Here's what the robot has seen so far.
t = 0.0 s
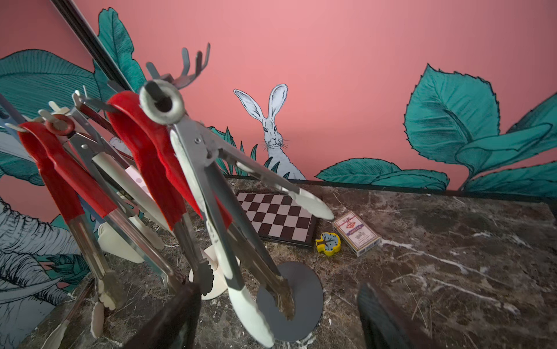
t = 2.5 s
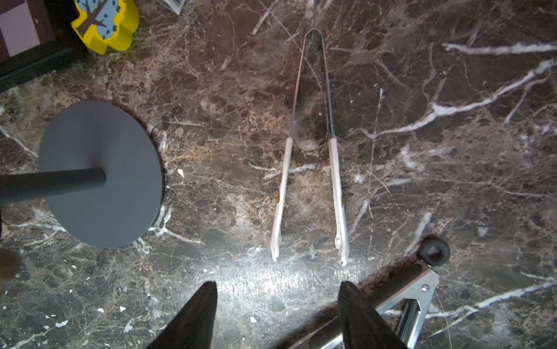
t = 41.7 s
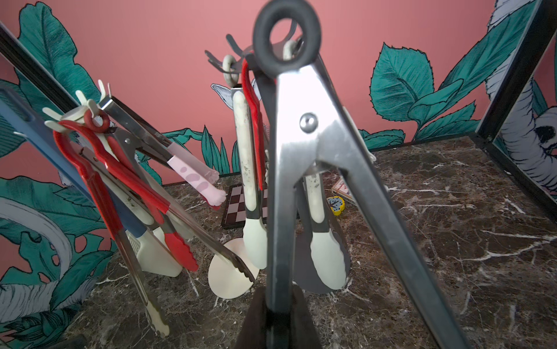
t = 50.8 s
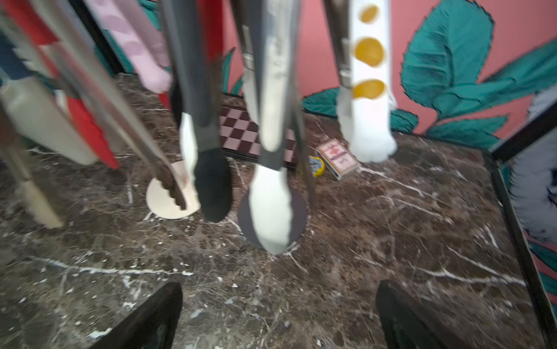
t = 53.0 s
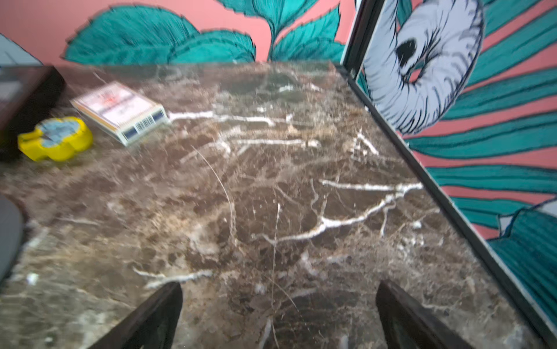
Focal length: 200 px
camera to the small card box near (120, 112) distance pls around 23.0 cm
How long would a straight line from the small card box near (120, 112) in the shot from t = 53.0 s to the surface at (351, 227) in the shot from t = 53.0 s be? around 28.6 cm
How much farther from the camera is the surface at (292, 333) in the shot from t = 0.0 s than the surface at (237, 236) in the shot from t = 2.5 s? 15.9 cm
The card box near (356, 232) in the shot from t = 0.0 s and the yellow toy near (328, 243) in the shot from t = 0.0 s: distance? around 6.7 cm
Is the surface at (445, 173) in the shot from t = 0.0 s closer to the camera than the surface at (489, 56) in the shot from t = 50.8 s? no
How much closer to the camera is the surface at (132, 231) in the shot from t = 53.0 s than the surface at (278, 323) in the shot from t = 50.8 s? 13.0 cm
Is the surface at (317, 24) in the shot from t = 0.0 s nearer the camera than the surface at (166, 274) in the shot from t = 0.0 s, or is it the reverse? the surface at (166, 274) in the shot from t = 0.0 s
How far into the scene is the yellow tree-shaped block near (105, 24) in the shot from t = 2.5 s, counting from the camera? around 17.1 cm
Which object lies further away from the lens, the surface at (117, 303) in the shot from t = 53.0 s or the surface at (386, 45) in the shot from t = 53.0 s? the surface at (386, 45) in the shot from t = 53.0 s
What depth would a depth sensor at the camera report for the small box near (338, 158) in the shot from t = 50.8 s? around 45.6 cm
